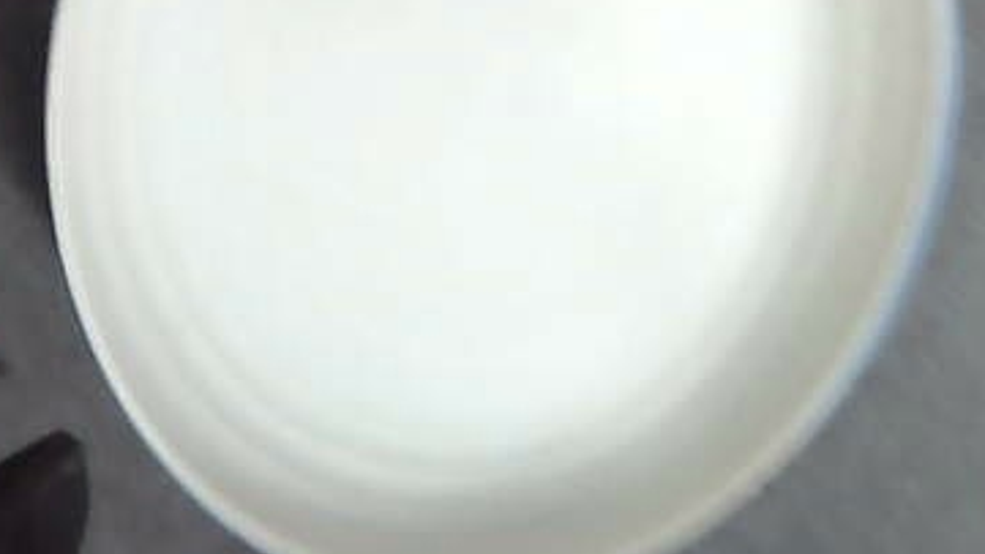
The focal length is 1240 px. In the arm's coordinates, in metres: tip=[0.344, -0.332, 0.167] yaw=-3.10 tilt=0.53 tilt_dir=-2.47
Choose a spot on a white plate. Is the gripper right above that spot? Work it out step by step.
White plate: at (489, 53)
Spot straight below the gripper: (259, 274)
Gap right in the image ≈ 0.050 m
Gap up in the image ≈ 0.046 m
Image right, in the arm's axes = (cos(yaw), sin(yaw)) = (cos(-3.10), sin(-3.10)) = (-0.999, -0.042)
Image up, in the arm's axes = (-sin(yaw), cos(yaw)) = (0.042, -0.999)
Move = gap right * image right + gap up * image up = 0.050 * (-0.999, -0.042) + 0.046 * (0.042, -0.999) = (-0.048, -0.048) m
Goal = tip + move = (0.344, -0.332) + (-0.048, -0.048) = (0.296, -0.380) m
Length of the move = sqrt((-0.048)^2 + (-0.048)^2) = 0.068 m
Lined up (within 0.02 m)? 0.068 >= 0.02, so no
